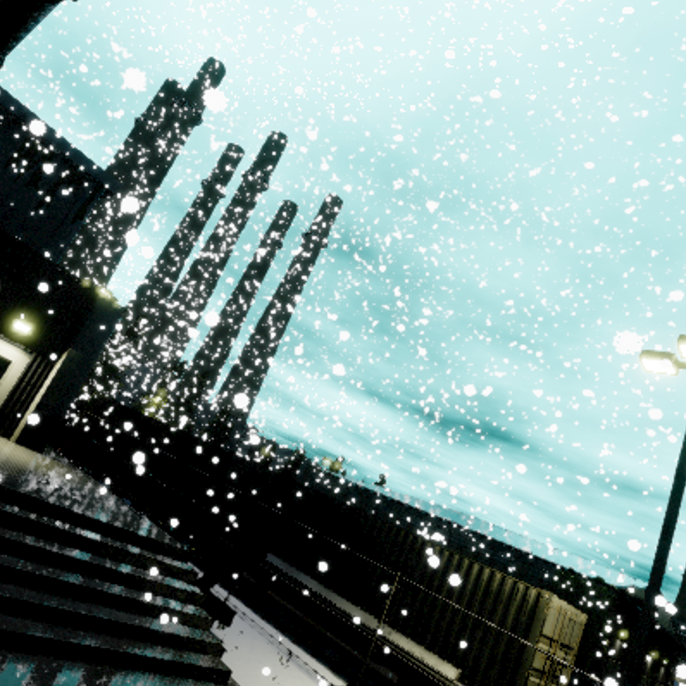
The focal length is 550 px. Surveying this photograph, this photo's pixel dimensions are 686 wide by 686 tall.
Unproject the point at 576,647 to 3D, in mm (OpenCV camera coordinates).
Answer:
(5547, 7431, 14667)

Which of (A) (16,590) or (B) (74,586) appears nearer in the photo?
(A) (16,590)

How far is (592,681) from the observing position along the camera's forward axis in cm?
3943

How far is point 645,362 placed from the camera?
1377 cm

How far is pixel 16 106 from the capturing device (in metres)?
26.8

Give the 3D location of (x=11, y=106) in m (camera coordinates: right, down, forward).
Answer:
(-17.57, -12.49, 26.58)

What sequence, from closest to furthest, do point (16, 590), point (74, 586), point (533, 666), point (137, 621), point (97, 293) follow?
point (16, 590), point (74, 586), point (137, 621), point (533, 666), point (97, 293)

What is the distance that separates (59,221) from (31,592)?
27.2 m

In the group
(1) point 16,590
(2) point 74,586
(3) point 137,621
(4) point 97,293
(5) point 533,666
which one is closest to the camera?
(1) point 16,590

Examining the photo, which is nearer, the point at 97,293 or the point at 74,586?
the point at 74,586

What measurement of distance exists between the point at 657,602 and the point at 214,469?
1785 centimetres

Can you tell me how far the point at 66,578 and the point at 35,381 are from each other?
8.37 m

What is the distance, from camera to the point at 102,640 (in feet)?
28.1

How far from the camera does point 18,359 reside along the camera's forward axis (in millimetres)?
14949

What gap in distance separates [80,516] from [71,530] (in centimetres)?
46

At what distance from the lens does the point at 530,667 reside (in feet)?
41.8

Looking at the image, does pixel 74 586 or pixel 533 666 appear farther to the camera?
pixel 533 666

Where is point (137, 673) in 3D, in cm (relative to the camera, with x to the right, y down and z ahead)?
(-338, 530, 870)

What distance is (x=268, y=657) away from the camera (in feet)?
45.1

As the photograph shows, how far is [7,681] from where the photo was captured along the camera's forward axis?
650cm

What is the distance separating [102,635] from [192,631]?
7.09 ft

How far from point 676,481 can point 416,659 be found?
7.10 metres

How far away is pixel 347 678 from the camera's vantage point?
48.7 ft
